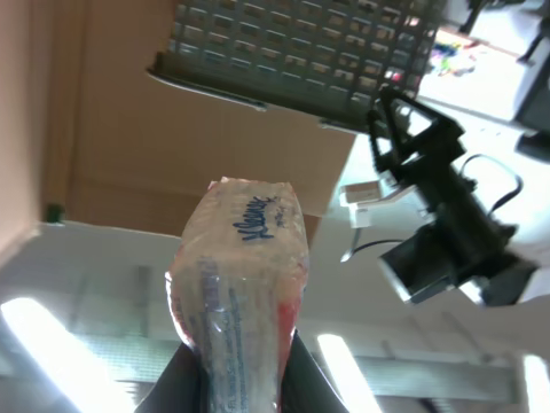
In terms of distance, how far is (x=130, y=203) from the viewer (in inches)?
38.00

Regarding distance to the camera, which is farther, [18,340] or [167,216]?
[18,340]

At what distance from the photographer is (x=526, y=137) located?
2.705 meters

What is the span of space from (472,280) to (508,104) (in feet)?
8.778

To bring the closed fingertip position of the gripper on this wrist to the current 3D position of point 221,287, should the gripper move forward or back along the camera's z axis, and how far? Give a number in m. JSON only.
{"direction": "back", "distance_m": 0.026}

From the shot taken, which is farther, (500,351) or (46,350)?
(500,351)

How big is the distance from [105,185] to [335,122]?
0.656m

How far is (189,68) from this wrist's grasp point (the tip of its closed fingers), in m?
0.460

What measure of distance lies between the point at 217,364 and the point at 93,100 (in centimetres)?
90.4

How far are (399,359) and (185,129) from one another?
254.8cm

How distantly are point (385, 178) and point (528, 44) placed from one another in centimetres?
261.2

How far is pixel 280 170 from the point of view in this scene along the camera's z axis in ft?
3.306

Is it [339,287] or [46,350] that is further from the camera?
[339,287]

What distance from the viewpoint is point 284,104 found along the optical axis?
0.521 metres

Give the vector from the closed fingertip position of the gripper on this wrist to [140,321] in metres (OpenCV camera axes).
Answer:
(-0.827, 0.678, 2.138)

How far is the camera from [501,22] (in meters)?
2.310

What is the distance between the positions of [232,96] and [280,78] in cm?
7.1

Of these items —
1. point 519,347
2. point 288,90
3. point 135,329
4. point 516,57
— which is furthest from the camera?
point 519,347

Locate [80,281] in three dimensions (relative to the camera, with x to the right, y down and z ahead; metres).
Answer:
(-1.301, 0.503, 2.379)

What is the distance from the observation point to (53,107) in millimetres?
818

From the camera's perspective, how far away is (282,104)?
521 mm

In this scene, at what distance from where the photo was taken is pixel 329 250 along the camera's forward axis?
2.803m

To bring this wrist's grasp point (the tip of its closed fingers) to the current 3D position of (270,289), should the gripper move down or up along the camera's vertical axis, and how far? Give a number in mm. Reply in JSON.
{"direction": "up", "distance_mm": 19}

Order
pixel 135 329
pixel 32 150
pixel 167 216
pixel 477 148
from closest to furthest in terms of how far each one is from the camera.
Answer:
pixel 32 150 < pixel 167 216 < pixel 135 329 < pixel 477 148

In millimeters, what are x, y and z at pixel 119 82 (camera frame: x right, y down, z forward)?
(-355, -284, 818)

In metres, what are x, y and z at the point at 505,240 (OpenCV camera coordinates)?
(0.251, 0.037, 0.425)

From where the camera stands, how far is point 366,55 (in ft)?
1.711
